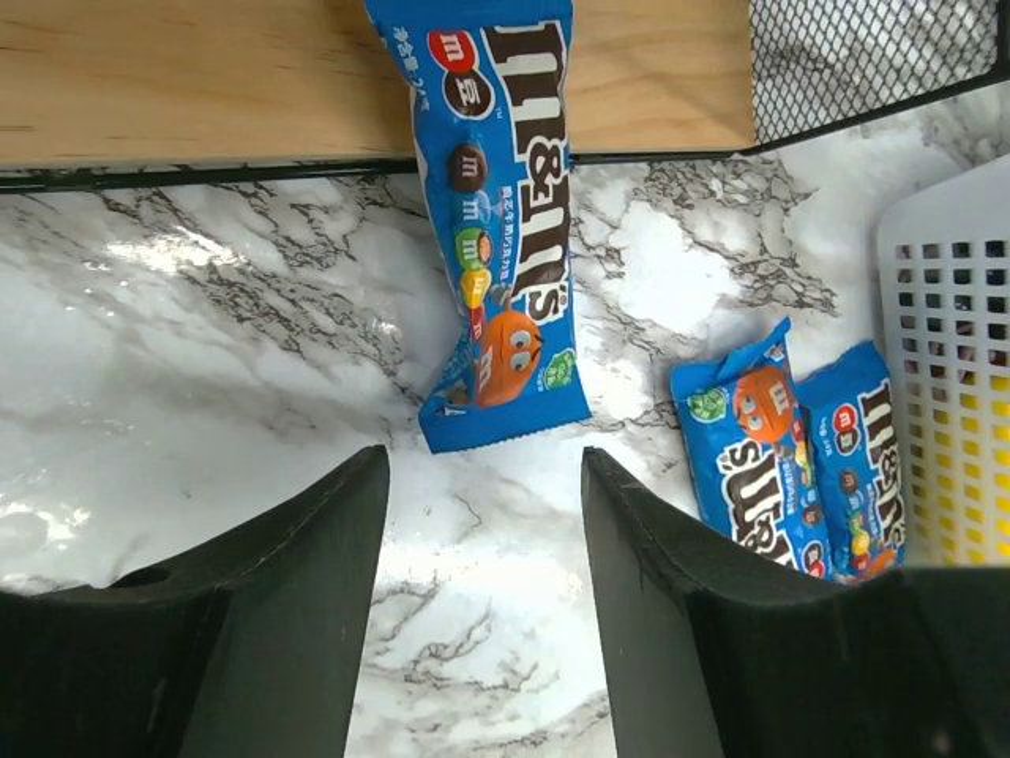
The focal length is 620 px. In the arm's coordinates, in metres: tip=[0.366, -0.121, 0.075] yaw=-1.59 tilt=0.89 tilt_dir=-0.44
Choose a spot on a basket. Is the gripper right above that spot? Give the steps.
Basket: pixel (947, 316)
Where the gripper would land: (429, 440)
Gap right in the image ≈ 0.214 m
Gap up in the image ≈ 0.038 m
Image right, in the arm's axes = (cos(yaw), sin(yaw)) = (cos(-1.59), sin(-1.59)) = (-0.019, -1.000)
Image up, in the arm's axes = (-sin(yaw), cos(yaw)) = (1.000, -0.019)
Move = gap right × image right + gap up × image up = 0.214 × (-0.019, -1.000) + 0.038 × (1.000, -0.019) = (0.034, -0.215) m
New position = tip + move = (0.366, -0.121) + (0.034, -0.215) = (0.400, -0.336) m
Length of the move = √(0.034² + (-0.215)²) = 0.218 m
Lined up (within 0.02 m)? 0.218 ≥ 0.02, so no
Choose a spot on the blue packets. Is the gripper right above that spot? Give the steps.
Blue packets: pixel (505, 221)
Where the gripper would land: (429, 440)
Gap right in the image ≈ 0.014 m
Gap up in the image ≈ 0.060 m
Image right, in the arm's axes = (cos(yaw), sin(yaw)) = (cos(-1.59), sin(-1.59)) = (-0.019, -1.000)
Image up, in the arm's axes = (-sin(yaw), cos(yaw)) = (1.000, -0.019)
Move = gap right × image right + gap up × image up = 0.014 × (-0.019, -1.000) + 0.060 × (1.000, -0.019) = (0.060, -0.015) m
New position = tip + move = (0.366, -0.121) + (0.060, -0.015) = (0.426, -0.136) m
Length of the move = √(0.060² + (-0.015)²) = 0.062 m
Lined up (within 0.02 m)? 0.062 ≥ 0.02, so no
